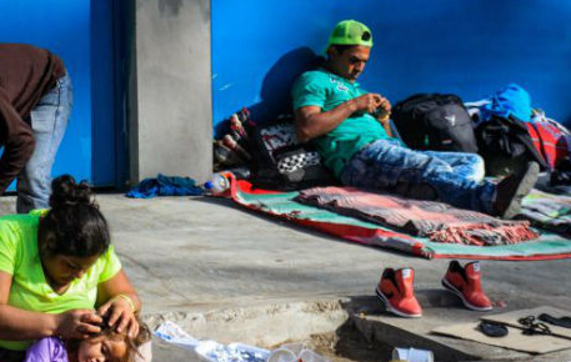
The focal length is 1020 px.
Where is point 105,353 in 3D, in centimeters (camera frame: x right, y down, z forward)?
(-55, 53, 310)

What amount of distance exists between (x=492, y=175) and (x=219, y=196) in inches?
94.9

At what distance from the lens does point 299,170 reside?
7.85 meters

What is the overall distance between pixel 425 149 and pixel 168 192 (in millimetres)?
2211

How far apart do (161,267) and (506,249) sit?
7.33 ft

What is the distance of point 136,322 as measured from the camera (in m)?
3.23

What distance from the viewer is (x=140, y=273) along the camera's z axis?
5.27 meters

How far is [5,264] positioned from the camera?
10.1 feet

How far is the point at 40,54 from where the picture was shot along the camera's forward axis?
195 inches

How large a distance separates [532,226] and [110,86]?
10.7 feet

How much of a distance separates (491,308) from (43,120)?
232cm

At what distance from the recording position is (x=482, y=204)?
23.4 feet

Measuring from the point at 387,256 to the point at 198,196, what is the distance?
2066 mm

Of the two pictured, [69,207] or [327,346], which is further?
[327,346]

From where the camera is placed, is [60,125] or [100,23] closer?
[60,125]

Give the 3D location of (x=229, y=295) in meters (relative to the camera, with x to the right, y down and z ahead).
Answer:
(-0.27, 0.55, 4.87)

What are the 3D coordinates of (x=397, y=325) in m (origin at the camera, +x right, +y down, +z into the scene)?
(0.50, 0.64, 4.53)

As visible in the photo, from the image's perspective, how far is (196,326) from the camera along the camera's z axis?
436 centimetres

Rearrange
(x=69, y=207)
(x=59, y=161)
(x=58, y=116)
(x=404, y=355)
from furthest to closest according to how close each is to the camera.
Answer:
(x=59, y=161), (x=58, y=116), (x=404, y=355), (x=69, y=207)

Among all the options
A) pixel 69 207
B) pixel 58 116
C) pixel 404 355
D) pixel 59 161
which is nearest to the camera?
pixel 69 207

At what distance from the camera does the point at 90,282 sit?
130 inches

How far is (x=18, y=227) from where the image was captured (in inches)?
123

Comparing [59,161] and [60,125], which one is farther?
[59,161]
